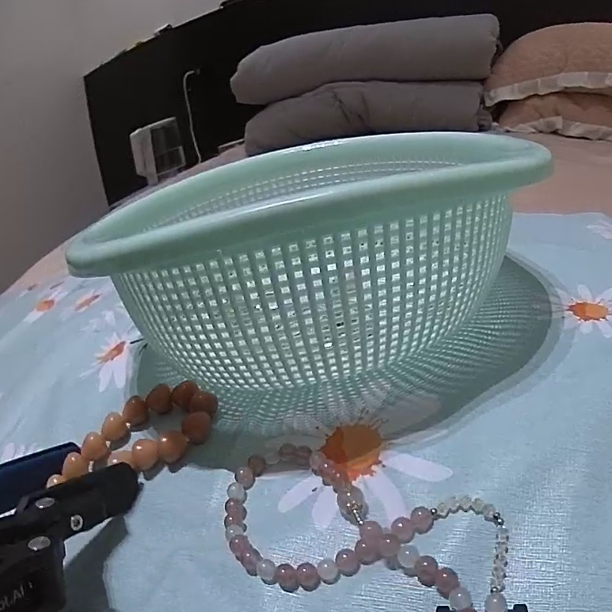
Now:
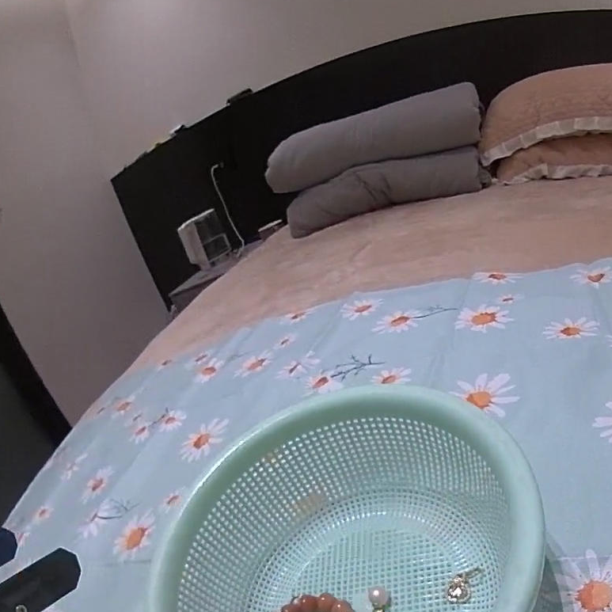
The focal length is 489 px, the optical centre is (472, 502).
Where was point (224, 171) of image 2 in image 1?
[198, 79]
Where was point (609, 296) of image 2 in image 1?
out of view
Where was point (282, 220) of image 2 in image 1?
[243, 137]
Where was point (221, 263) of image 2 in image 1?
[170, 179]
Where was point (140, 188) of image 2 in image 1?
[110, 89]
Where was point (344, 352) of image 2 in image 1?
hidden
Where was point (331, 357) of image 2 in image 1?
hidden
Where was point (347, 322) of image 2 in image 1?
hidden
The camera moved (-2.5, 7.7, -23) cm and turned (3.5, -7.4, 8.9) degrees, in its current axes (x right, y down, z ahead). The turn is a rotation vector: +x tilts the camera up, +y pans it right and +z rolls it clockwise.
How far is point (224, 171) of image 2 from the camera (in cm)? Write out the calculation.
In image 1: (198, 79)
Lens distortion: too large to triangulate
Estimated depth ~ 142.6 cm
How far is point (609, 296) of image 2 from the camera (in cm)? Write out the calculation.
In image 1: out of view, so can't triangulate
Estimated depth ~ 48.7 cm
